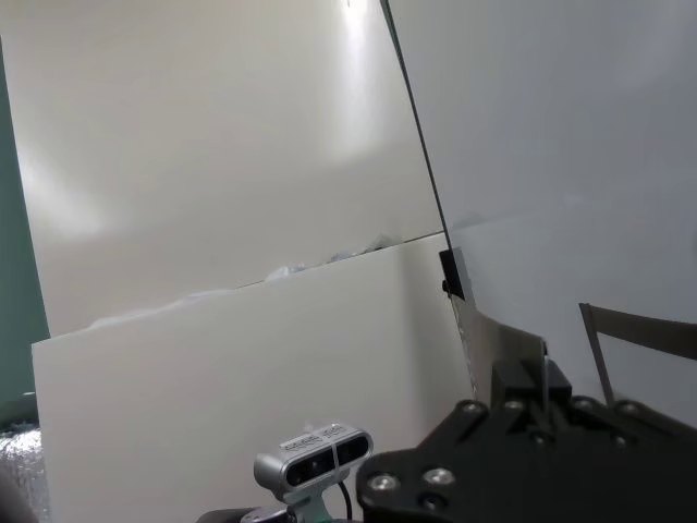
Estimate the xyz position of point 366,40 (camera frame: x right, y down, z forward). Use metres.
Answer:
(0.017, -0.464, 1.340)

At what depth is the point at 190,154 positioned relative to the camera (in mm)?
1331

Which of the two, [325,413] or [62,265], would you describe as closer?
[325,413]

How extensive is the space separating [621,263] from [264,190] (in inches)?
39.73

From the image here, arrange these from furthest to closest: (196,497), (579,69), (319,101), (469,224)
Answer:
(319,101), (196,497), (469,224), (579,69)

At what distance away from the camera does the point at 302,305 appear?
3.661 ft

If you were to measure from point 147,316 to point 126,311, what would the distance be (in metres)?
0.17

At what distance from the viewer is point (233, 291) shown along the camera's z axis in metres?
1.14

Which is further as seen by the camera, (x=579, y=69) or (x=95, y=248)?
(x=95, y=248)

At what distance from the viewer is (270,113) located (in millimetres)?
1325

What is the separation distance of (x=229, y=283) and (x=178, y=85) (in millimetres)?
431

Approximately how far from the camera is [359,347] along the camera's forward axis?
1.09m

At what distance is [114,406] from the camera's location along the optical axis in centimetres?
111.8

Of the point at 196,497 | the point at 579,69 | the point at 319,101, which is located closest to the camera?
the point at 579,69

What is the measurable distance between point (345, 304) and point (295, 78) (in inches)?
20.05

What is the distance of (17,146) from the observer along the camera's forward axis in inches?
54.64

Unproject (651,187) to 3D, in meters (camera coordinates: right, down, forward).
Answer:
(0.134, -0.038, 0.304)

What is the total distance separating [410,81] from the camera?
87.8cm

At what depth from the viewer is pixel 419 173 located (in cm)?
126.5

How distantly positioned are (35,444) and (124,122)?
0.64 meters

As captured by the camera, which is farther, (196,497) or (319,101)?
(319,101)

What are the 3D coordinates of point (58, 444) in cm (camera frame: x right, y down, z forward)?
(-50.2, 29.0, 111.4)

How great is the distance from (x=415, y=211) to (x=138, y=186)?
1.836ft
